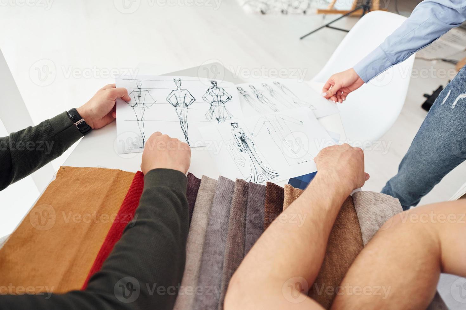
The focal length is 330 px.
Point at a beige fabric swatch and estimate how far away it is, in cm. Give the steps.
Location: (374, 211)
Opposite edges: (362, 241), (385, 194)
Span in the image = √((385 − 362)² + (241 − 194)²) = 52 px
True span ≈ 9.4 cm
Distance = focal length × true span / span in the image = 330 × 9.4 / 52 = 59.7 cm
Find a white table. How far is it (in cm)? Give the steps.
Location: (201, 158)
Opposite edges: (66, 160), (338, 116)
Span in the image = √((338 − 66)² + (160 − 116)²) = 276 px
True span ≈ 57.3 cm
Distance = focal length × true span / span in the image = 330 × 57.3 / 276 = 68.5 cm
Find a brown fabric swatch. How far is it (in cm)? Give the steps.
Location: (254, 214)
Opposite edges: (245, 254), (258, 184)
Span in the image = √((258 − 245)² + (254 − 184)²) = 71 px
True span ≈ 12.7 cm
Distance = focal length × true span / span in the image = 330 × 12.7 / 71 = 59.0 cm
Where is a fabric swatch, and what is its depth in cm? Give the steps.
Location: (119, 223)
Opposite edges: (85, 289), (143, 175)
Span in the image = √((143 − 85)² + (289 − 175)²) = 128 px
True span ≈ 21.5 cm
Distance = focal length × true span / span in the image = 330 × 21.5 / 128 = 55.4 cm
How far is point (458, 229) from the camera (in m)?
0.516
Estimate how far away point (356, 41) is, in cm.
102.4
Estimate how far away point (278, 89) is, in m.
0.882
